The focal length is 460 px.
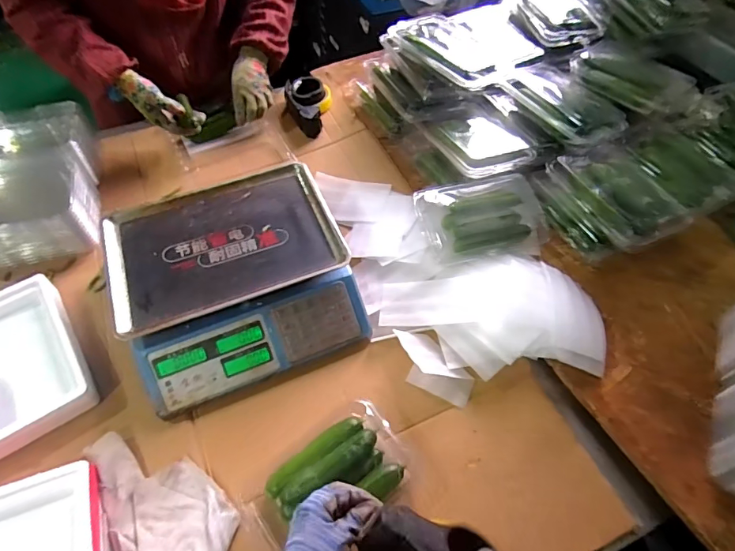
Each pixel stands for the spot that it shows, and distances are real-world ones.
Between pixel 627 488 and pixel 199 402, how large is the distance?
1.929ft

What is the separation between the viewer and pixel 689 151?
806 millimetres

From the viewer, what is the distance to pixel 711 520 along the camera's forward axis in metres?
0.553

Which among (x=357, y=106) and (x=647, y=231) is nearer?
(x=647, y=231)

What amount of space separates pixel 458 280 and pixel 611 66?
54.6 centimetres

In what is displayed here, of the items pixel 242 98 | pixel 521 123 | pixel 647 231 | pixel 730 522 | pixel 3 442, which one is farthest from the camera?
pixel 242 98

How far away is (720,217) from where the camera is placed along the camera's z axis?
83.7 cm

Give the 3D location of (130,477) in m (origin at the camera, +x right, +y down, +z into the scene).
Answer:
(-0.309, 0.264, 0.605)

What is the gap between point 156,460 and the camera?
0.631 meters

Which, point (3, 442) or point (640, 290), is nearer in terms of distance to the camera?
point (3, 442)

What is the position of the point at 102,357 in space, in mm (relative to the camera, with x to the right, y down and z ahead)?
(-408, 127, 714)

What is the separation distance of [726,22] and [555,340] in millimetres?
817

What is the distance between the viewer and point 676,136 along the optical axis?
85.8cm

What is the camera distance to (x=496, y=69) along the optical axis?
87.1cm

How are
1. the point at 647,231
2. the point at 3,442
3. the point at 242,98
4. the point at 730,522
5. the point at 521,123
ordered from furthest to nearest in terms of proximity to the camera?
the point at 242,98
the point at 521,123
the point at 647,231
the point at 3,442
the point at 730,522

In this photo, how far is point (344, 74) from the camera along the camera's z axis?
111.8cm

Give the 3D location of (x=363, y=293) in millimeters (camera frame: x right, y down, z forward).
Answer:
(-6, 29, 757)

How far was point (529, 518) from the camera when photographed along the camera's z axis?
0.585 m

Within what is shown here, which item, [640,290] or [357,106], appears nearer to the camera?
[640,290]

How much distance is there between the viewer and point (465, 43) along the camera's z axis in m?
0.913

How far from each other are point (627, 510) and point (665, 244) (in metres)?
0.463

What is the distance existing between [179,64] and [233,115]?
168 mm

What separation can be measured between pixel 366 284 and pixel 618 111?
0.551 metres
